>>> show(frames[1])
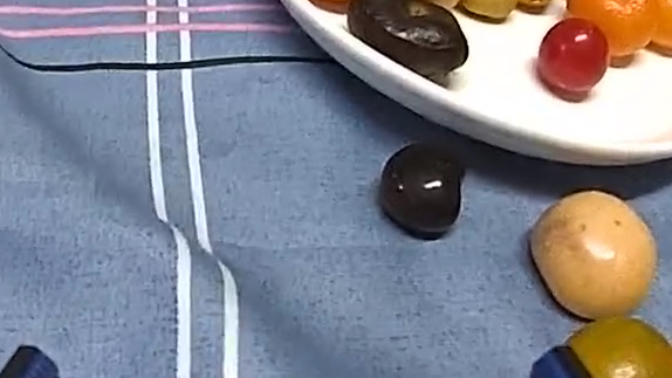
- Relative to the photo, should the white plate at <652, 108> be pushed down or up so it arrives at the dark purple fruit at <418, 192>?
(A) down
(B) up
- (A)
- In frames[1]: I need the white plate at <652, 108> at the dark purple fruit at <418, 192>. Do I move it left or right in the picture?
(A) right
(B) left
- (B)
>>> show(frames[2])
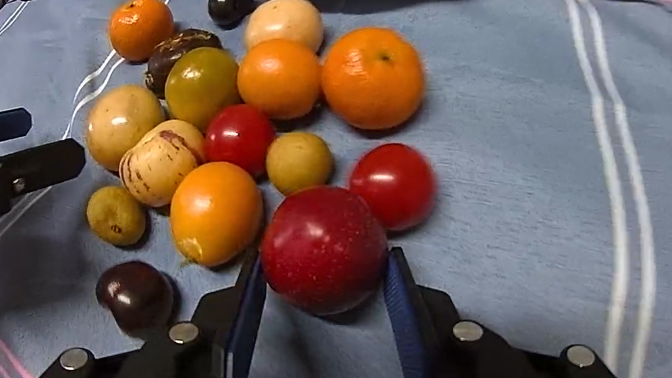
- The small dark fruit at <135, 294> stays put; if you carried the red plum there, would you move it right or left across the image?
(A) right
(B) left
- (B)
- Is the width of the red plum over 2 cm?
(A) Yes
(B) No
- (A)
